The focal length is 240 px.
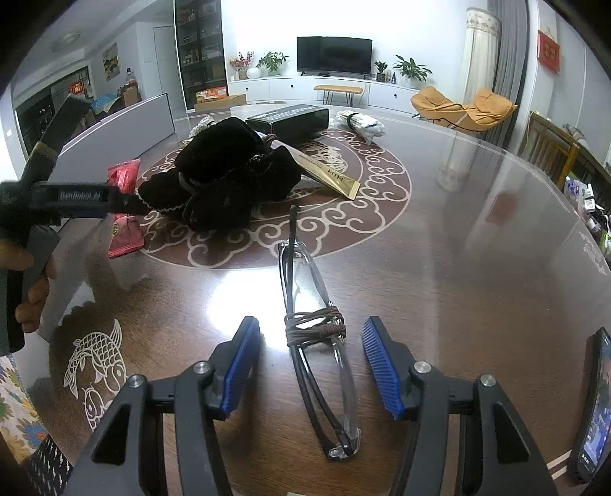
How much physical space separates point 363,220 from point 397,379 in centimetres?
12.1

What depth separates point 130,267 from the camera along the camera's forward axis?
5.50 inches

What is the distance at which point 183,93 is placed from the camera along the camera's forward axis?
2.323m

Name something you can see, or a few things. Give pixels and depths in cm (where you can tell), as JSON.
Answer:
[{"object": "gold sachet", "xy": [328, 176], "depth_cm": 18.4}, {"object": "phone", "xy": [594, 412]}, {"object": "red packet", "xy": [126, 236], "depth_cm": 15.0}, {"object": "black velvet pouch", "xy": [225, 176], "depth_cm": 14.8}, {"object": "black box", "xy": [288, 118], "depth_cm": 22.5}]

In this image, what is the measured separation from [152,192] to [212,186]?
0.047m

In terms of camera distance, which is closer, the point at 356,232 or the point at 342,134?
the point at 356,232

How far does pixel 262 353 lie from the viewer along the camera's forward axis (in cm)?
10.4

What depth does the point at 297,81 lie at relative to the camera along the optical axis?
2057 mm

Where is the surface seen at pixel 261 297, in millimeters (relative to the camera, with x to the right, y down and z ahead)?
(-25, 19, 125)

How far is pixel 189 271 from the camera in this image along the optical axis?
0.137m

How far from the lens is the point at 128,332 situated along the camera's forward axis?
0.106m

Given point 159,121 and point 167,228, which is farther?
point 159,121

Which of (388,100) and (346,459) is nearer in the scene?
(346,459)

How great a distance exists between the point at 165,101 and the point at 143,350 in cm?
37.9

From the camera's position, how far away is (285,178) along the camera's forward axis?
16.6 centimetres

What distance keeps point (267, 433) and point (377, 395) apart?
0.167 ft

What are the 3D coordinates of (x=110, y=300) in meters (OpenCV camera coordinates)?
(-0.137, 0.026, 0.120)

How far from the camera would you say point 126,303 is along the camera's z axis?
119 millimetres
